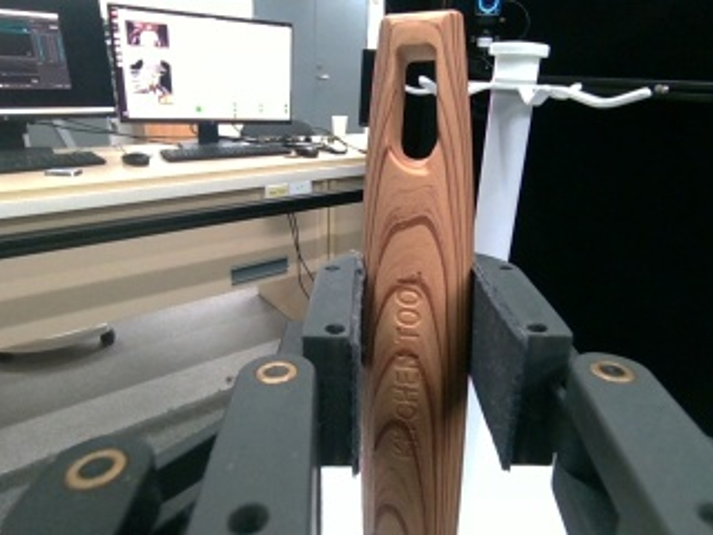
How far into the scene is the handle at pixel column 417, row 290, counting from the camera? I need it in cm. 9.4 centimetres
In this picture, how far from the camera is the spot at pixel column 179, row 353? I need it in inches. 77.4 inches
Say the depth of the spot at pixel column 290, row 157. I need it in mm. 1778 millimetres
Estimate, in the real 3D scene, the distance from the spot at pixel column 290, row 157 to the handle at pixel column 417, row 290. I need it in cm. 175.1 centimetres
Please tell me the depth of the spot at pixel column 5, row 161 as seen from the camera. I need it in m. 1.454 metres
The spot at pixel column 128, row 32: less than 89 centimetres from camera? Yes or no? No
